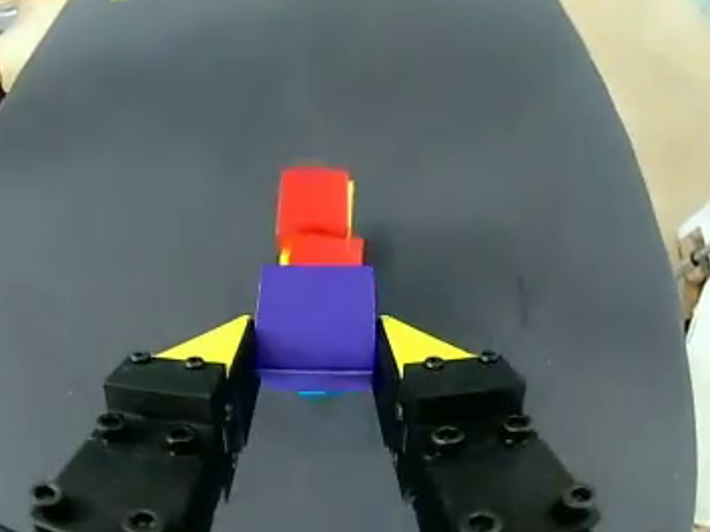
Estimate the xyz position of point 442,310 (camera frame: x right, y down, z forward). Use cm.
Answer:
(6.1, 3.3, 29.6)

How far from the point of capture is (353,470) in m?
0.250

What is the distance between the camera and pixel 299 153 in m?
0.327

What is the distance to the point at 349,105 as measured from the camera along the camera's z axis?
352mm

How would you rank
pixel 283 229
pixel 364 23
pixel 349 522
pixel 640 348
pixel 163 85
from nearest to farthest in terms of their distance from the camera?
1. pixel 283 229
2. pixel 349 522
3. pixel 640 348
4. pixel 163 85
5. pixel 364 23

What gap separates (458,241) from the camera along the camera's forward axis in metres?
0.318

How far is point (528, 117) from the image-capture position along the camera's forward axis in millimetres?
377

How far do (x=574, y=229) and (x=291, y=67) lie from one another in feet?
0.979

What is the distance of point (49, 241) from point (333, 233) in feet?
0.797

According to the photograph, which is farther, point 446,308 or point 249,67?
point 249,67

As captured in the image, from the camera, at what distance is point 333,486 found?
0.244 m

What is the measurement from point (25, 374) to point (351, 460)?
23.1cm

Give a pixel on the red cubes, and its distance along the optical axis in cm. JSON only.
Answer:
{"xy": [313, 213], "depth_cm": 17.8}

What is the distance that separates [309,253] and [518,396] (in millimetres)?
112

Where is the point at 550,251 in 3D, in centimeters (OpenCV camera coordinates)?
(16.1, -0.5, 32.5)

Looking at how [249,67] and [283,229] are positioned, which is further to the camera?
[249,67]

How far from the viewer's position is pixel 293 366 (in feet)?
0.319

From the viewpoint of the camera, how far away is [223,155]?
0.317 meters
